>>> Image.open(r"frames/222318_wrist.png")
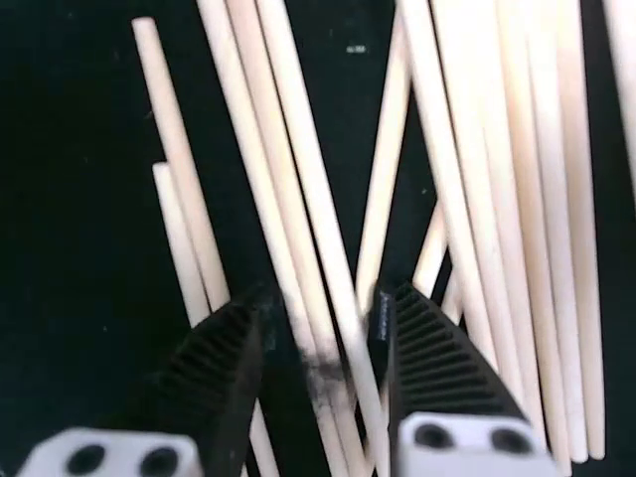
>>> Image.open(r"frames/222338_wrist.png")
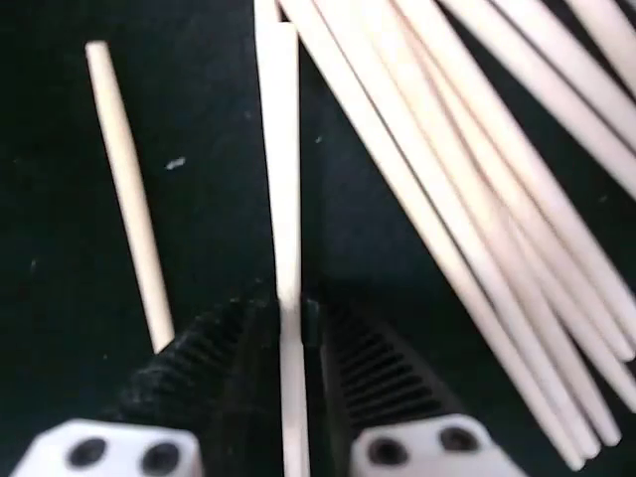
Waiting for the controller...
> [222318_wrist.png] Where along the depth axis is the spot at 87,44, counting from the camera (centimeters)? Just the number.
10.2
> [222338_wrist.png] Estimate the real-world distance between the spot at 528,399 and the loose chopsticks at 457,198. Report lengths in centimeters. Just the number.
6.3
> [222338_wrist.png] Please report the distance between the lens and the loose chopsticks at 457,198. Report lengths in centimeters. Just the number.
10.5
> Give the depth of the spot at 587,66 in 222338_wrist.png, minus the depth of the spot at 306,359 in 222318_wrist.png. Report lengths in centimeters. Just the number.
-3.6
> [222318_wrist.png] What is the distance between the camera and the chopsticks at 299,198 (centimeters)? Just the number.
11.4
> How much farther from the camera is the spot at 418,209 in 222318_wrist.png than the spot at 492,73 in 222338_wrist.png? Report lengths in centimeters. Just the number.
2.1
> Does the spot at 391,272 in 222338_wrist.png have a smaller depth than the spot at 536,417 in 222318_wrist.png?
yes
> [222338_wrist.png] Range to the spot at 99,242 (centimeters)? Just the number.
11.4
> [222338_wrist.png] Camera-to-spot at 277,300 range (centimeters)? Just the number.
11.5
